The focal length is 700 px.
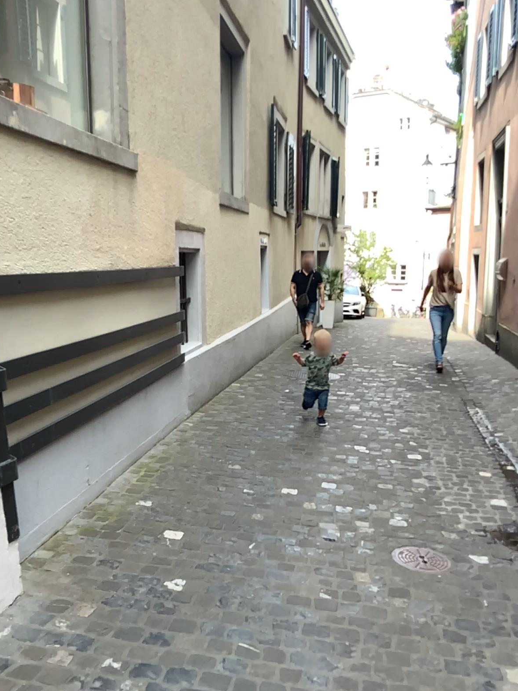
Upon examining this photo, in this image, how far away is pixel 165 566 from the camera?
3109 mm

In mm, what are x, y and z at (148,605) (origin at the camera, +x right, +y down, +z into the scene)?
(-432, 1022, 2734)

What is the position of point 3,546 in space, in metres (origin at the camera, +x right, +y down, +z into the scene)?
(-0.95, 0.75, 2.61)

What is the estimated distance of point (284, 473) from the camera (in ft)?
15.2

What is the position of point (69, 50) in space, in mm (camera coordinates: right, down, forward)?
(-1175, -1828, 4415)

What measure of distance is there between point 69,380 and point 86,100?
1911mm

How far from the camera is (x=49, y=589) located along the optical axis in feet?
9.11

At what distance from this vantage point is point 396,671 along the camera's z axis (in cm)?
241

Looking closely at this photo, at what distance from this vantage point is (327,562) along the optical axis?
3.27 metres

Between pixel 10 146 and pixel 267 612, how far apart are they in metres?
2.20

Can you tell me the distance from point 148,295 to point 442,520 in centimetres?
247

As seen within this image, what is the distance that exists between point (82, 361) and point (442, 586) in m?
2.14

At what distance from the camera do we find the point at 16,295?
121 inches

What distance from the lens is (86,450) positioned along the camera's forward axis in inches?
148

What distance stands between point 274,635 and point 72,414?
1632mm

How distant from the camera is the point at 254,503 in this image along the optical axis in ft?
13.2

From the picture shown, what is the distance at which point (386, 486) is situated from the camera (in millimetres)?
4460

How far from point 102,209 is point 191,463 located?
1.76m
